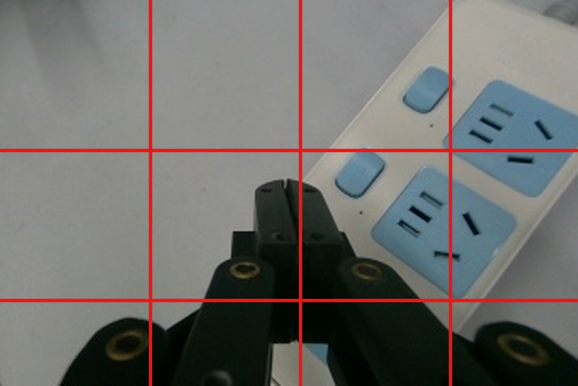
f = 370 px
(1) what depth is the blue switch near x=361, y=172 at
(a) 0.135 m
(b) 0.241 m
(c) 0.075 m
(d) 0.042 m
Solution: a
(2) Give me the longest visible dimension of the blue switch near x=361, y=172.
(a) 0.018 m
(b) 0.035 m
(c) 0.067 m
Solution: a
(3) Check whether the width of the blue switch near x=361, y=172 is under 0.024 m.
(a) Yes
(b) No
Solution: a
